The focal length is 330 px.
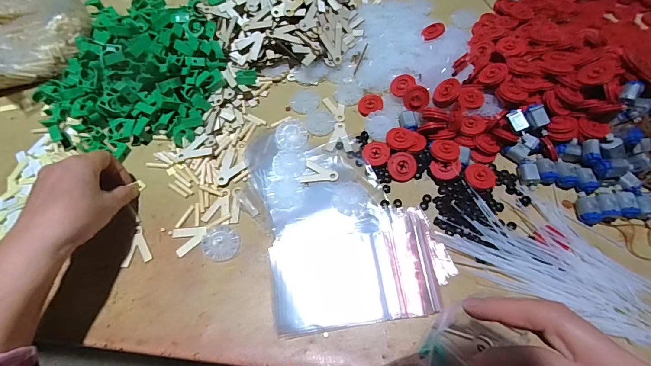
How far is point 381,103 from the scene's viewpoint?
0.434 meters

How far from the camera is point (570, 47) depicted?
1.408ft

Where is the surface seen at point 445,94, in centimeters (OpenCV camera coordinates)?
(14.3, -10.5, 39.9)

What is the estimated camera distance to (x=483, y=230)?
1.129 feet

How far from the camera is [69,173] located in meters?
0.301

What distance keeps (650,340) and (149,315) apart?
0.462 m

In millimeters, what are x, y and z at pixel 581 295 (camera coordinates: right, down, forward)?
(242, 106, 316)

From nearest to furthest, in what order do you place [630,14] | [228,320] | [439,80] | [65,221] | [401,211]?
[65,221] → [228,320] → [401,211] → [439,80] → [630,14]

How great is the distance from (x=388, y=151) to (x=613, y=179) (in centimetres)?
24.1

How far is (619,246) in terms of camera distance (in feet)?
1.121

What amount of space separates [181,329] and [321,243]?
157mm

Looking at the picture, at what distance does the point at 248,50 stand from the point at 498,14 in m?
0.381

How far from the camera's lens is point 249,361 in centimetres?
30.7

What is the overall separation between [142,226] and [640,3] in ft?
2.519

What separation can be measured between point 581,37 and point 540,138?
7.07 inches

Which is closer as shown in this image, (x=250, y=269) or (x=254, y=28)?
(x=250, y=269)

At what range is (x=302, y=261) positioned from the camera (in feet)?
1.109

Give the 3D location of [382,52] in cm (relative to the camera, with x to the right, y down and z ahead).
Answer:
(7.7, -17.6, 45.1)

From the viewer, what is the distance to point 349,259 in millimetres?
336

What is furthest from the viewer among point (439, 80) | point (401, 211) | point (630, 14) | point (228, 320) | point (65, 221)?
point (630, 14)

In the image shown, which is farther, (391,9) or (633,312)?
(391,9)

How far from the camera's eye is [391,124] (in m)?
0.415

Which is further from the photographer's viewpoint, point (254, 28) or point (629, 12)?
point (629, 12)
